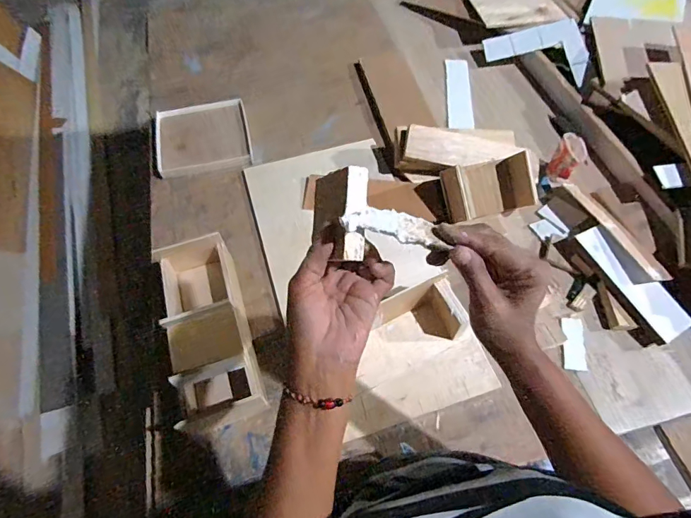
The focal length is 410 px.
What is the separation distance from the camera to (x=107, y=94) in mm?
1970

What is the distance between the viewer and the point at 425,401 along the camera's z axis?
1.754 feet

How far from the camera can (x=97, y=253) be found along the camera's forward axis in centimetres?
139.4

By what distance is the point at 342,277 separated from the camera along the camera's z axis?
337 mm

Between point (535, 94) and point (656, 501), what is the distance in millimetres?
765

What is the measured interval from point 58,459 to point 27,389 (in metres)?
0.215

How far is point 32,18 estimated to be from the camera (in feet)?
6.304

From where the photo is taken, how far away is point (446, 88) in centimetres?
85.3

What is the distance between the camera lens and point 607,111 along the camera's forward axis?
0.748m

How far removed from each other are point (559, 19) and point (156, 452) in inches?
43.15

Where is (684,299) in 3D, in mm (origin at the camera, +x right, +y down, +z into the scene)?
(503, 60, 602)

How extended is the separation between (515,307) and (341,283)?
0.133 m

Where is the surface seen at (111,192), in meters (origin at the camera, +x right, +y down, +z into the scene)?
(-0.870, -0.249, 1.514)

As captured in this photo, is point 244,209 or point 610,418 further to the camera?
point 244,209

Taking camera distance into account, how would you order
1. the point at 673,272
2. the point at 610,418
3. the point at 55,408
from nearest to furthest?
1. the point at 610,418
2. the point at 673,272
3. the point at 55,408

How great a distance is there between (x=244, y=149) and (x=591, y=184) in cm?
62.5

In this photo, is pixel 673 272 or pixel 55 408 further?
pixel 55 408

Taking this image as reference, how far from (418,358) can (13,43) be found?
92.11 inches

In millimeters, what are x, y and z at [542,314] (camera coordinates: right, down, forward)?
(280, 79, 576)

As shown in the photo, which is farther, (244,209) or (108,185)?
(108,185)

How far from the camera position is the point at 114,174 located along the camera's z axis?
155.8 centimetres

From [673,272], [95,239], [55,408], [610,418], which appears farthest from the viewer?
[95,239]

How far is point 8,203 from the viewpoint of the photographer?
1415 mm
